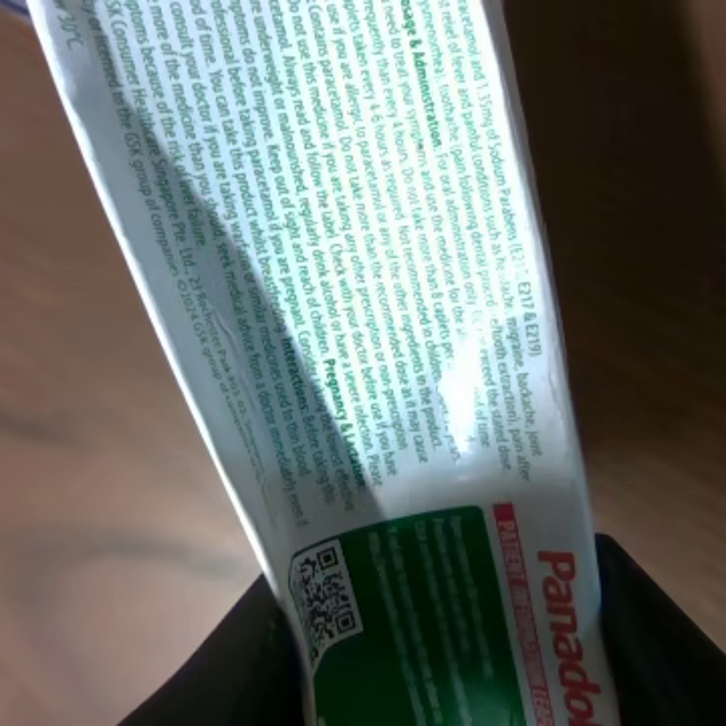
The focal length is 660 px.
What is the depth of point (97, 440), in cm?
17.0
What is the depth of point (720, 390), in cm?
13.4
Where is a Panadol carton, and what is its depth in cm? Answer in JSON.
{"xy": [382, 303], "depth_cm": 7.6}
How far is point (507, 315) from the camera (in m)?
0.076
